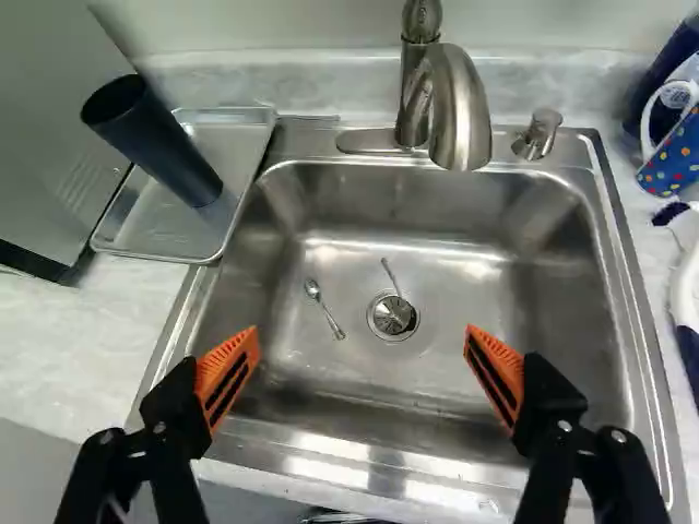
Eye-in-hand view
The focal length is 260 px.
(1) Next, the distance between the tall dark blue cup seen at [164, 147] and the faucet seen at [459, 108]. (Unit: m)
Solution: 0.361 meters
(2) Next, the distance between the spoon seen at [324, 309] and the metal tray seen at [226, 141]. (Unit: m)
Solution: 0.384 meters
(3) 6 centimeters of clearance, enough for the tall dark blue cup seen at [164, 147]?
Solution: no
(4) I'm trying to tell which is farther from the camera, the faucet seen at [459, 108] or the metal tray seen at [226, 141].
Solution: the metal tray
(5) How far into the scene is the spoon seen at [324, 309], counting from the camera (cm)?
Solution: 57.3 centimeters
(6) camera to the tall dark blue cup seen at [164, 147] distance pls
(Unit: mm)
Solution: 337 millimeters
